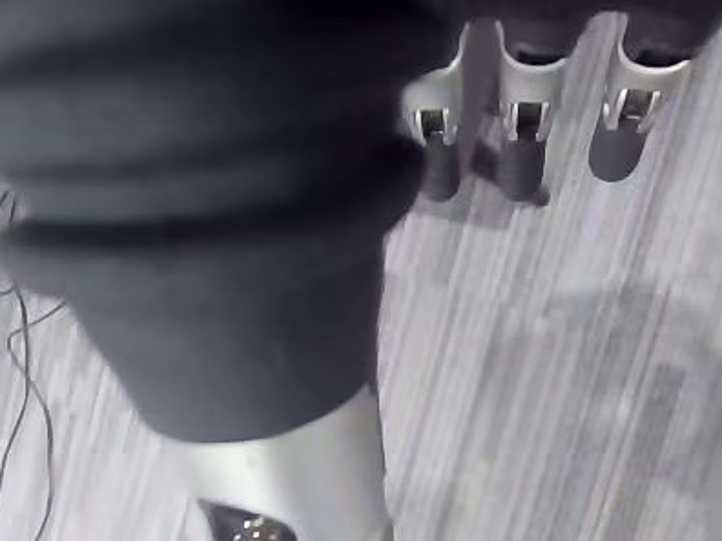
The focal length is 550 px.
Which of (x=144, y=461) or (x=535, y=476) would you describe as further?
(x=144, y=461)

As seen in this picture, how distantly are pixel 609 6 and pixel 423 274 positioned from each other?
74.2 centimetres

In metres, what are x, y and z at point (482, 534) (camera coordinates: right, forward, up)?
(0.155, 0.665, -0.340)

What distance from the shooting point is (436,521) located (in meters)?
0.706

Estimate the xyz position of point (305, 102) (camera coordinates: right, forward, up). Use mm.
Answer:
(-5, 50, 14)

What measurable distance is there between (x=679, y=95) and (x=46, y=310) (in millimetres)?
1348

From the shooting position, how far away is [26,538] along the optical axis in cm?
122.4

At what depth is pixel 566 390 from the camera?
25.27 inches

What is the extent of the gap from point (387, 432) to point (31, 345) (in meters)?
0.984

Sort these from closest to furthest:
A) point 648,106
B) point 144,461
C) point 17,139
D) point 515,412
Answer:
1. point 17,139
2. point 648,106
3. point 515,412
4. point 144,461

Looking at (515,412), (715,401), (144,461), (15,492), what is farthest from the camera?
(15,492)

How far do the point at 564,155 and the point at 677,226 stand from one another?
0.176m

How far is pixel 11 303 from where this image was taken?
1471mm

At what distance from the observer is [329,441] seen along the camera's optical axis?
0.061 m

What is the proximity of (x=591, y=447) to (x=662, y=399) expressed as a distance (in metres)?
0.100

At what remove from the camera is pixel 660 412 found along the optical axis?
22.53 inches

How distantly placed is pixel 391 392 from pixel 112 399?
0.647 m

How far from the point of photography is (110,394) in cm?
115.4

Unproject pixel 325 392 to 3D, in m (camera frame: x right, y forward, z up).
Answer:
(-0.004, 0.059, -0.013)

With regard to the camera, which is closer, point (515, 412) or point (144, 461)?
point (515, 412)

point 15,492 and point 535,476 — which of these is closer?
point 535,476

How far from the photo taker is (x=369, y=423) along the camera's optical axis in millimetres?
65

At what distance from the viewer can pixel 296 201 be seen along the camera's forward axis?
2.00 inches
